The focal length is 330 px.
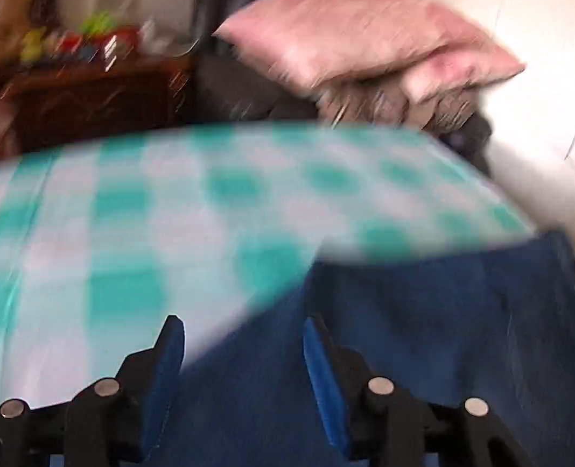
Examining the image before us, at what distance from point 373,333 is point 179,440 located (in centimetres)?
12.2

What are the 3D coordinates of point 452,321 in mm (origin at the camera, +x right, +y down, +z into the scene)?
(118, 60, 209)

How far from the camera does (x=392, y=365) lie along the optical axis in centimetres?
17.4

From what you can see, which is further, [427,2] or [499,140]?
[499,140]

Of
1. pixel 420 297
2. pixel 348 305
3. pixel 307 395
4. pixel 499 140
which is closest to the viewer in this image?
pixel 307 395

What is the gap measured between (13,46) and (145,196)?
1.11m

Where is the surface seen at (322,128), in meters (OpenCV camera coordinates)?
(0.054, -0.153, 0.470)

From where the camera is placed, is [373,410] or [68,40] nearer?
[373,410]

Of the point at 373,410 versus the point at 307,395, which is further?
the point at 307,395

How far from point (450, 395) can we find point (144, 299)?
206mm

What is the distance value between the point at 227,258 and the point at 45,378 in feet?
0.50

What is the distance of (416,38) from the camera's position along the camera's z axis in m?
0.61

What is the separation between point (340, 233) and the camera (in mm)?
287

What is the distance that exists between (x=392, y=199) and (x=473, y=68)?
0.69m

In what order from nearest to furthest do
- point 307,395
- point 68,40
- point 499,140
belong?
point 307,395 < point 68,40 < point 499,140

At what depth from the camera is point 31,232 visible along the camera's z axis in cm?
22.3

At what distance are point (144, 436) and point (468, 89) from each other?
3.450ft

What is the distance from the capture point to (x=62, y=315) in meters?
0.17

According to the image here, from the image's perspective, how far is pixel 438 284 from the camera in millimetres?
231

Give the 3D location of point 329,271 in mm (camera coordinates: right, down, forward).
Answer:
(27, 24, 209)

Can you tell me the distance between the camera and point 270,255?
0.25 meters

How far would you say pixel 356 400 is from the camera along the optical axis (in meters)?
0.07

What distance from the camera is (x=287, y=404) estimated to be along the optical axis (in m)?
0.15
